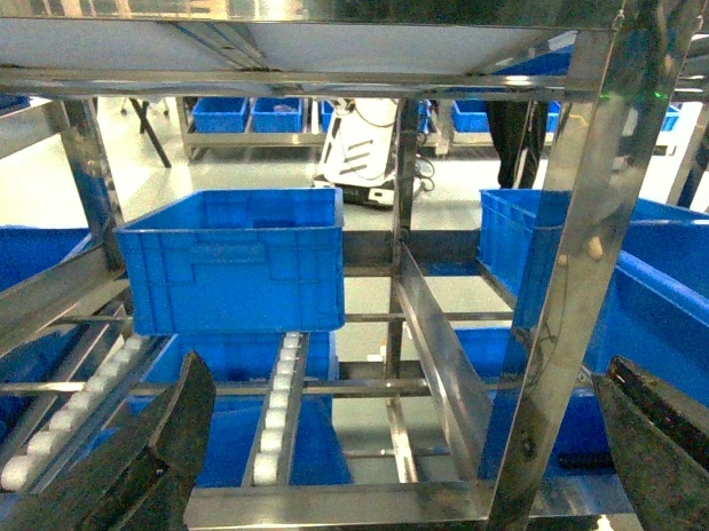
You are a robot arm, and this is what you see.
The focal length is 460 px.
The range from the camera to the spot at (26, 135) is 32 in.
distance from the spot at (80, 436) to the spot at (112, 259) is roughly 25 in
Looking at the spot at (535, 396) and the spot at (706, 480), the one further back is the spot at (535, 396).
